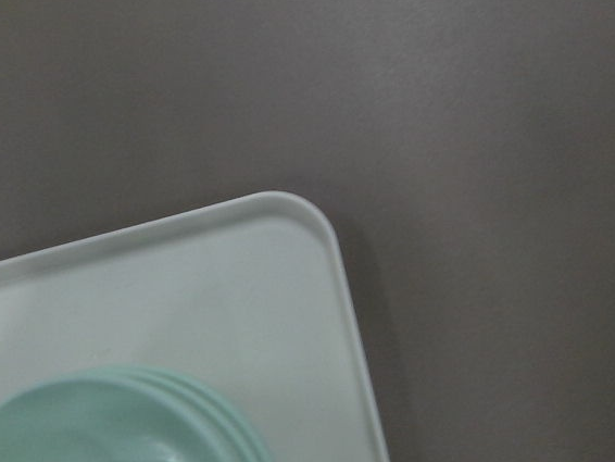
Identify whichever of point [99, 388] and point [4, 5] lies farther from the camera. point [4, 5]
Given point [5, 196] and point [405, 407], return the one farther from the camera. point [5, 196]
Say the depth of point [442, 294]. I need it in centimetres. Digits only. 24.9
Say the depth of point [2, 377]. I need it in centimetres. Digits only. 26.7
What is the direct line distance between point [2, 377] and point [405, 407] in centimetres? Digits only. 21.0
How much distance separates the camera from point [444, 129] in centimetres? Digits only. 26.0
